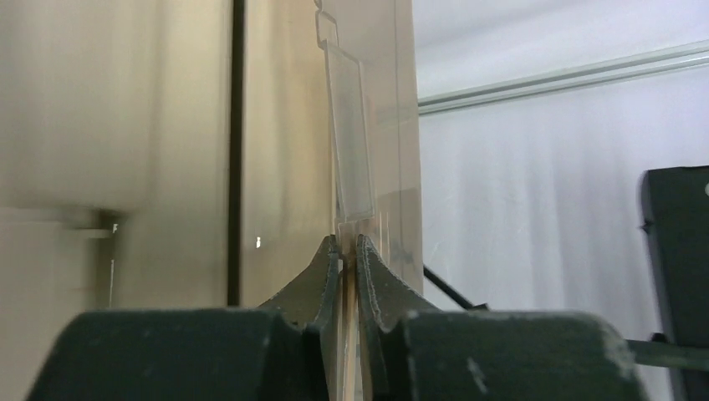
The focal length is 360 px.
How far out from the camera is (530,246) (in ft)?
1.995

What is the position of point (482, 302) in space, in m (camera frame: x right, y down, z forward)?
(0.223, 0.174, 0.622)

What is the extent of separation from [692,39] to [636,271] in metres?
0.366

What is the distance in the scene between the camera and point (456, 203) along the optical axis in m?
0.689

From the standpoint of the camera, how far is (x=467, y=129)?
0.716 metres

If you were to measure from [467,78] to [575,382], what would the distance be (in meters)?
0.717

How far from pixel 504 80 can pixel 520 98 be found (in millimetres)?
48

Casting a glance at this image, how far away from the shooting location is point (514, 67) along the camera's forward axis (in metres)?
0.635

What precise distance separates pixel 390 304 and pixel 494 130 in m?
0.684

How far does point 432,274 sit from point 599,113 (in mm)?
418

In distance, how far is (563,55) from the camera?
0.602m

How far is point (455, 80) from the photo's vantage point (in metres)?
0.682

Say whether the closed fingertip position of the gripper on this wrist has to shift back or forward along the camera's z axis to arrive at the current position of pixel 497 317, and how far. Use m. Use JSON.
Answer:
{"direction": "back", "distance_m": 0.116}

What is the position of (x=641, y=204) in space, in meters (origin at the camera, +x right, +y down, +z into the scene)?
(0.349, 0.002, 0.431)

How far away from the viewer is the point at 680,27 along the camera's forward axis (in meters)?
0.535

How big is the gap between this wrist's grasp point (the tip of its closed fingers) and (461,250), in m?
0.554

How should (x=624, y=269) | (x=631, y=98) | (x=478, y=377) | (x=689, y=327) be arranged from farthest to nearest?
(x=631, y=98), (x=624, y=269), (x=689, y=327), (x=478, y=377)

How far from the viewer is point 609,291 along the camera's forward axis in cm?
54.1

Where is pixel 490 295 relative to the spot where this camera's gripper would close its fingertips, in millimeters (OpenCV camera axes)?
(238, 143, 470)

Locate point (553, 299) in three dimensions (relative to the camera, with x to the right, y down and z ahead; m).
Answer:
(0.320, 0.155, 0.573)

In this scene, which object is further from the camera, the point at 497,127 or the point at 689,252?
the point at 497,127

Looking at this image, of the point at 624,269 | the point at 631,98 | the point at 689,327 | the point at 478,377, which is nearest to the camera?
the point at 478,377

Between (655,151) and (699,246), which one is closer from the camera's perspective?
(699,246)

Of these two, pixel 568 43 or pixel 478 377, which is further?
pixel 568 43

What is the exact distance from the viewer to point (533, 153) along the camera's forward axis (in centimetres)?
64.5

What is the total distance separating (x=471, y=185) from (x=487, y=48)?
0.783 feet

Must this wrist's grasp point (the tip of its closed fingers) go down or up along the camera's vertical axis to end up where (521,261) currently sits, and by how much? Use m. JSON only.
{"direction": "down", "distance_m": 0.083}
